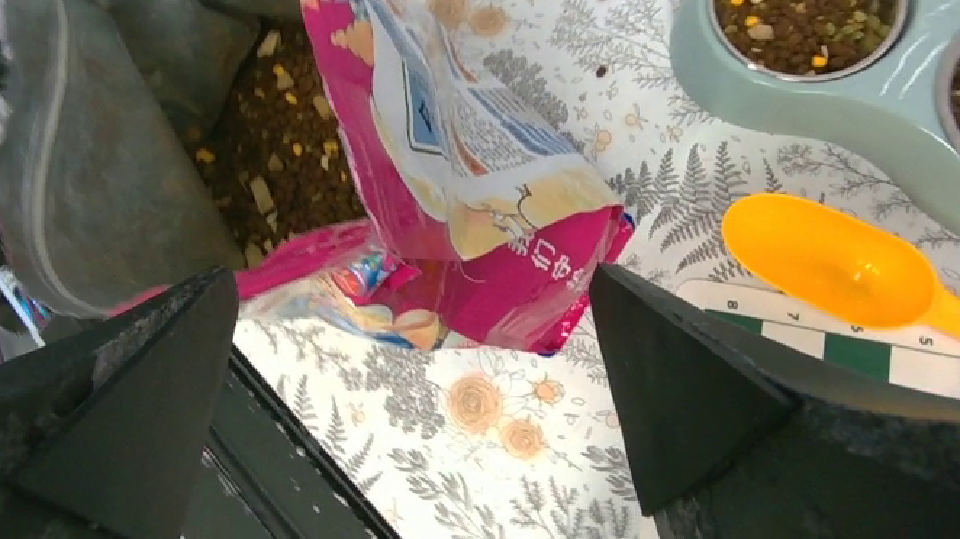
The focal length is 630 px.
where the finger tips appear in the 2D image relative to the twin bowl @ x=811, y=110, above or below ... below
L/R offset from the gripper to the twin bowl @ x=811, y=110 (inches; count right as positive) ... +10.3
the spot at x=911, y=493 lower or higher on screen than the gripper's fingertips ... lower
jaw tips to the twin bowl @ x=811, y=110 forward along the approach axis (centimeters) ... 22.8
